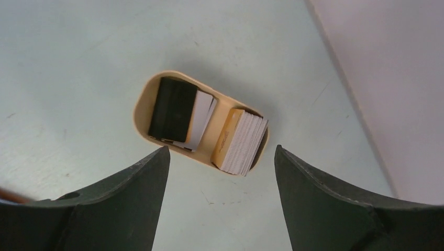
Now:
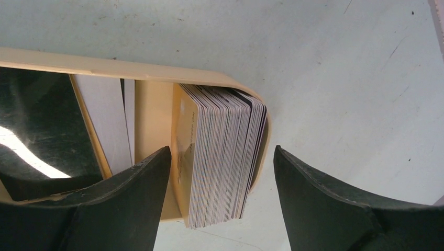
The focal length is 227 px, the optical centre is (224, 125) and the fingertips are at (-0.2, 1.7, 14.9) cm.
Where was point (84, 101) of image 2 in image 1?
[195, 103]
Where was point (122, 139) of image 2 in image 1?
[200, 127]
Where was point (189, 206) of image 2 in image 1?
[224, 159]
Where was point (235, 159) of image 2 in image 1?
[249, 145]
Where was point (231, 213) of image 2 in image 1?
[241, 171]
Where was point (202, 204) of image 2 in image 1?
[229, 162]
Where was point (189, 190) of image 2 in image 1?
[225, 155]
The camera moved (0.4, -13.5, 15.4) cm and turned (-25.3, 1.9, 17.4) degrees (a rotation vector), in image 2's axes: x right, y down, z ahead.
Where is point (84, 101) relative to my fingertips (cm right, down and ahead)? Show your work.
Match in image 1: (195, 103)
Lens distortion: small
Without the rotation = (195, 103) rotated by (25.3, -1.9, -17.4) degrees = (160, 4)
Disparity in y = 4 - 101 = -97 px
Pixels from centre = 4 - 125 = -121 px
Depth = (focal length * move down - pixels from centre * move ahead) / disparity = (227 * (-13.5) - (-121) * 15.4) / (-97) = (-3064.5 - (-1863.4)) / (-97) = -1201.1 / (-97) = 12.4 cm
Right of the camera = (x - centre x) * depth / focal length = (84 - 224) * 12.4 / 227 = -7.6 cm
Down from the camera = (y - centre y) * depth / focal length = (101 - 125) * 12.4 / 227 = -1.3 cm
Offset = (right, down, depth) - fingertips = (-7.6, -1.3, 12.4) - (-0.2, 1.7, 14.9) = (-7.4, -3.0, -2.5) cm
Is that point where the fingertips would close? no
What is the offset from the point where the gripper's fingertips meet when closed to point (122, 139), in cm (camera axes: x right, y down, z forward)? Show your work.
Match in image 1: (200, 127)
Lens distortion: small
Without the rotation = (200, 127) rotated by (25.3, -1.9, -17.4) degrees = (175, 31)
Disparity in y = 31 - 139 = -108 px
Pixels from centre = 31 - 125 = -94 px
Depth = (focal length * move down - pixels from centre * move ahead) / disparity = (227 * (-13.5) - (-94) * 15.4) / (-108) = (-3064.5 - (-1447.6)) / (-108) = -1616.9 / (-108) = 15.0 cm
Right of the camera = (x - centre x) * depth / focal length = (122 - 224) * 15.0 / 227 = -6.7 cm
Down from the camera = (y - centre y) * depth / focal length = (139 - 125) * 15.0 / 227 = 0.9 cm
Offset = (right, down, depth) - fingertips = (-6.7, 0.9, 15.0) - (-0.2, 1.7, 14.9) = (-6.5, -0.8, 0.1) cm
Is that point where the fingertips would close? no
